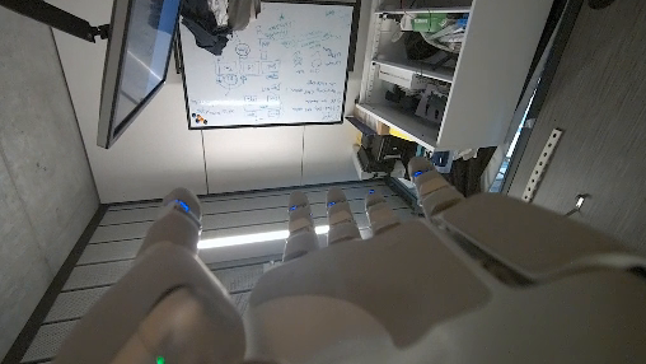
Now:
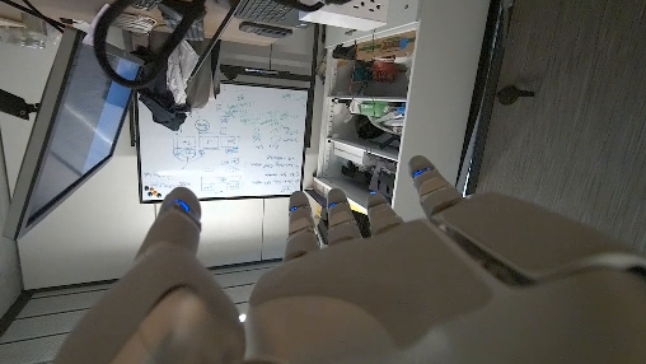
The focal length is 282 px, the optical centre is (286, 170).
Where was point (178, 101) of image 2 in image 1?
[220, 22]
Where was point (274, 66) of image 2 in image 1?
out of view
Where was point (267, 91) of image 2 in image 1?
[309, 8]
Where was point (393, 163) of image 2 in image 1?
[446, 85]
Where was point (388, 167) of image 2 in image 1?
[439, 90]
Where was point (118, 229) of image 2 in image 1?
[172, 153]
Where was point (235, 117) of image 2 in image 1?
[276, 40]
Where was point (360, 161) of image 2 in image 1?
[408, 84]
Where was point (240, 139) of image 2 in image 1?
[281, 63]
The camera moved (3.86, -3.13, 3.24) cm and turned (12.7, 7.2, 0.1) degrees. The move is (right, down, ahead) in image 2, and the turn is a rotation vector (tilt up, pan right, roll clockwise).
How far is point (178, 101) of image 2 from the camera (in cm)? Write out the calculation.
Same point in image 1: (220, 22)
Lens distortion: small, but non-square pixels can throw off triangulation
Depth ≈ 141.8 cm
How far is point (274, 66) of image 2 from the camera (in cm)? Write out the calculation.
Same point in image 1: out of view, so can't triangulate
Depth ≈ 211.2 cm
